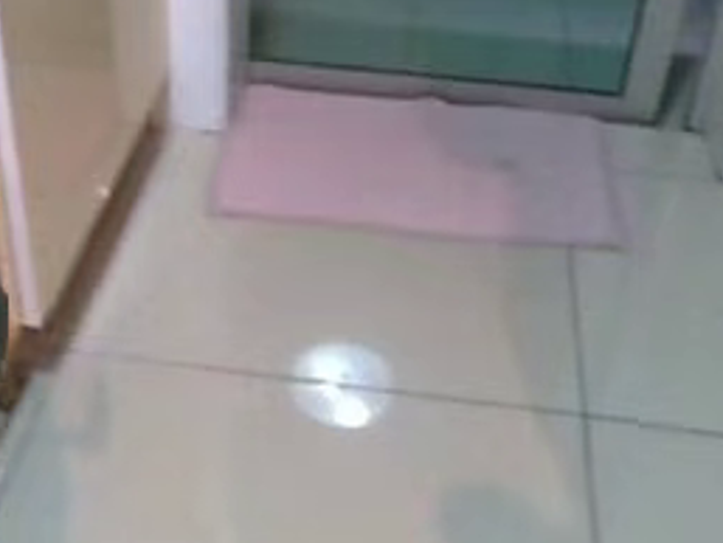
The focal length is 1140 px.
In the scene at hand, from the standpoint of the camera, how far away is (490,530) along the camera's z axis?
1.047 meters

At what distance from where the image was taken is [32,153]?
1023 mm

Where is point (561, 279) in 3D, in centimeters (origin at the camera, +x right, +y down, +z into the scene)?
(23.0, 0.9, 132.8)

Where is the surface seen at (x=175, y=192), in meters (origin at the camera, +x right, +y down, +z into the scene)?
(-0.242, -0.101, 1.437)

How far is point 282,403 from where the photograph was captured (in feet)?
3.783

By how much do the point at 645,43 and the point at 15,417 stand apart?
0.950m

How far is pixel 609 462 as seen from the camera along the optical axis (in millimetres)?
1118

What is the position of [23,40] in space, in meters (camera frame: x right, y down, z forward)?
(-0.300, -0.204, 0.963)

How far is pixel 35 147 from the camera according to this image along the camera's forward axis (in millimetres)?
1028

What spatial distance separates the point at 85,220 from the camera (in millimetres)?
1200

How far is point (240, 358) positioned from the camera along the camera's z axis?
120.4 centimetres

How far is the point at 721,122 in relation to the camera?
58.33 inches

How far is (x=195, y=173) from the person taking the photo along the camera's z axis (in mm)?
1472
